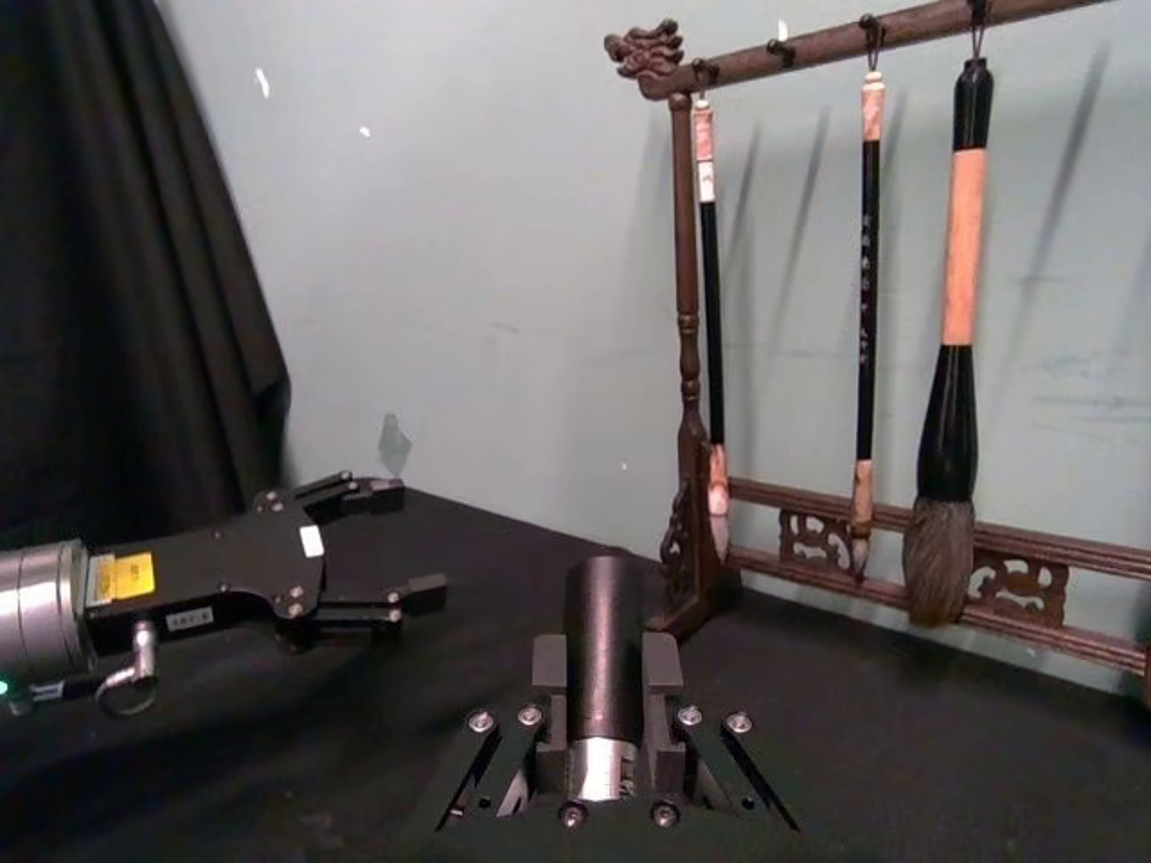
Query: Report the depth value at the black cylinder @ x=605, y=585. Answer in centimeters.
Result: approximately 16.4 cm
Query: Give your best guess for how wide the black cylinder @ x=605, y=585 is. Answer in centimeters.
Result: approximately 1.6 cm
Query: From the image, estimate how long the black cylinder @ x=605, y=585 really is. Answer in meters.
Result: approximately 0.041 m
